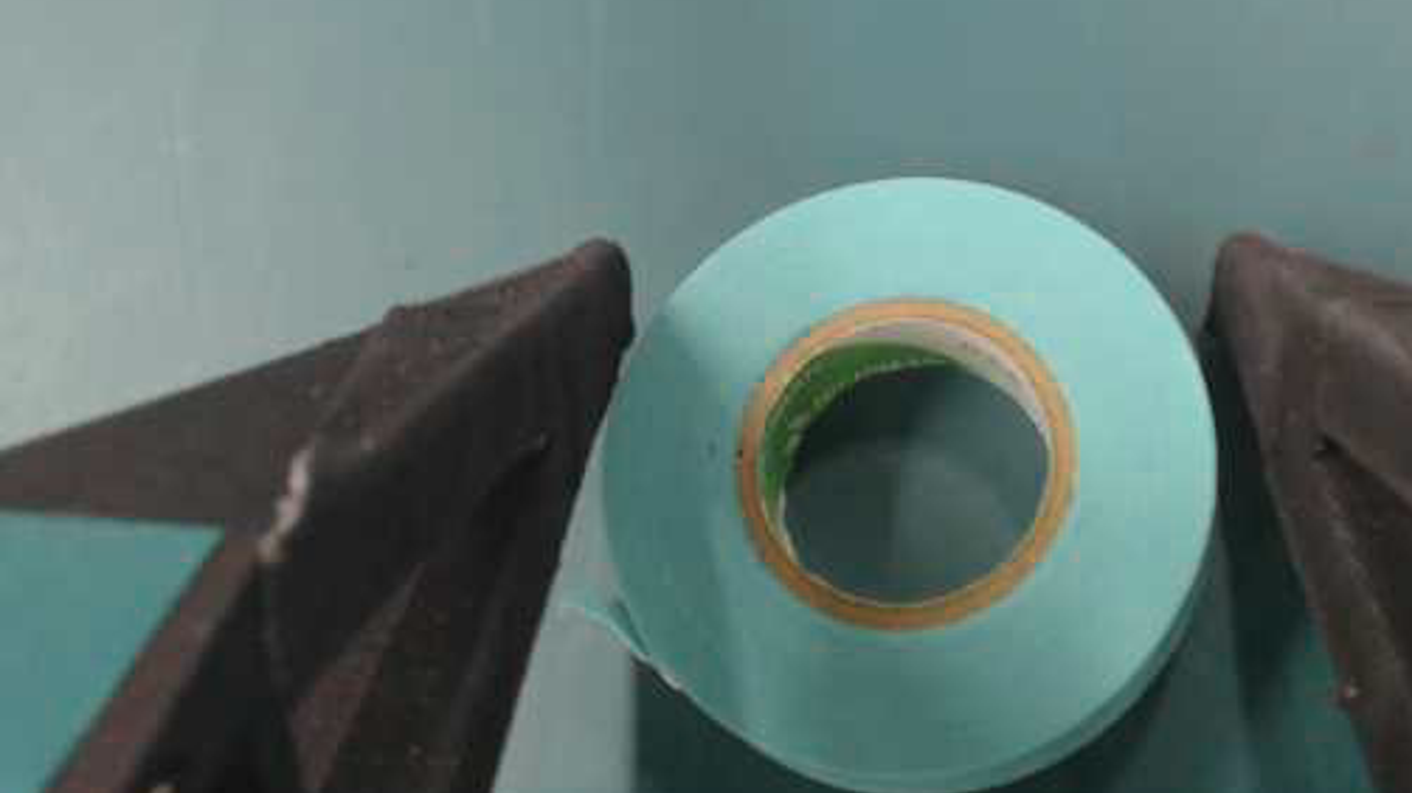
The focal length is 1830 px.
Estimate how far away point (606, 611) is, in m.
0.17
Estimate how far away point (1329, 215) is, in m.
0.17
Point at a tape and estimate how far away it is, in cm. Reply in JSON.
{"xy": [952, 693], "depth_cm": 14.9}
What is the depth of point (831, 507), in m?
0.17
